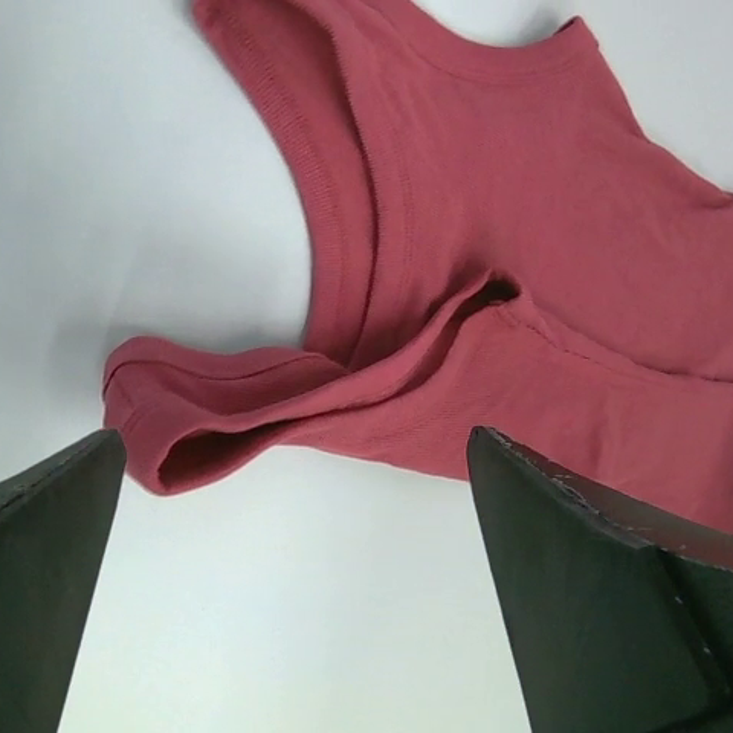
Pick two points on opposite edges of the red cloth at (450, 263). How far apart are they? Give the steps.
Real span ≈ 21.5 cm
Edges: (436, 473), (466, 40)
Span in the image = √((466 - 436)² + (473 - 40)²) = 434 px
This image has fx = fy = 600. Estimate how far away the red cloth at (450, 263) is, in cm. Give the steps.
Distance from the camera = focal length × real span / span in the image = 600 × 21.5 / 434 = 29.7 cm
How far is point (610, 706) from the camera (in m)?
0.083
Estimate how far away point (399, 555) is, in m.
0.323
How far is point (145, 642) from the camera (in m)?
0.263
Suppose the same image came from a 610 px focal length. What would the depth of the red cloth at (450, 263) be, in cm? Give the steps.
Distance from the camera = focal length × real span / span in the image = 610 × 21.5 / 434 = 30.2 cm
